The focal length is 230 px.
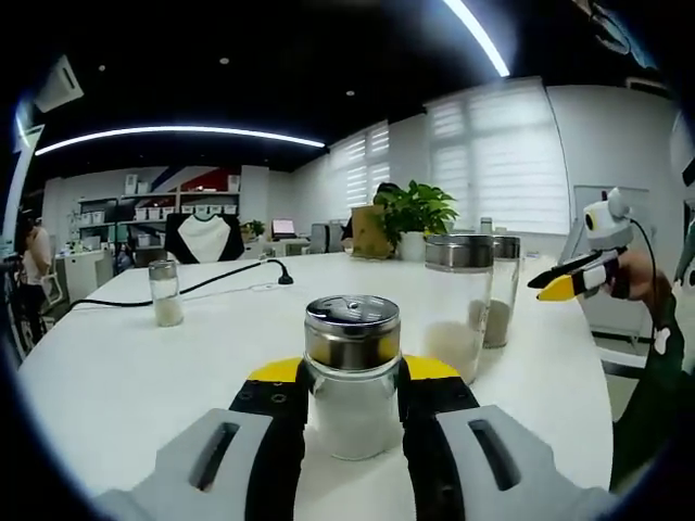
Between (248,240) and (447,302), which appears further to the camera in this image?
(248,240)

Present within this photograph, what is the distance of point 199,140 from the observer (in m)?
3.348

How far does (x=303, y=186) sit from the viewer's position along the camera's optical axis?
193.98 inches

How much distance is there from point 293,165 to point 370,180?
270.5 centimetres

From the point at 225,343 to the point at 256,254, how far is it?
2687 millimetres

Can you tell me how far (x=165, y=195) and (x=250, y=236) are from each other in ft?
9.055

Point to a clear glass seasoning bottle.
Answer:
(351, 375)

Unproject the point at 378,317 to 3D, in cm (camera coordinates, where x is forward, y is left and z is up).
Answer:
(9.0, -1.0, -2.4)

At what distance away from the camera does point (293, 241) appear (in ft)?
10.059

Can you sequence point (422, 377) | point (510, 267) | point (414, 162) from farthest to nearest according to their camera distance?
point (414, 162) → point (510, 267) → point (422, 377)

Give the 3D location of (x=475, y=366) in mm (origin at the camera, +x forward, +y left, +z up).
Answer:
(150, -97, -87)

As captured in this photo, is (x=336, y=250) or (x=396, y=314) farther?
(x=336, y=250)

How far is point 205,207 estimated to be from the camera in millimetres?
3900

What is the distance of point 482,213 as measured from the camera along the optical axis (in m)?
2.130

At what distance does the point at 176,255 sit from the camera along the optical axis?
86.2 centimetres

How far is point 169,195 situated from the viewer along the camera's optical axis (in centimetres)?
342.3

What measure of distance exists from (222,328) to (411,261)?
0.825m

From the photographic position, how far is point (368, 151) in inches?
133.44
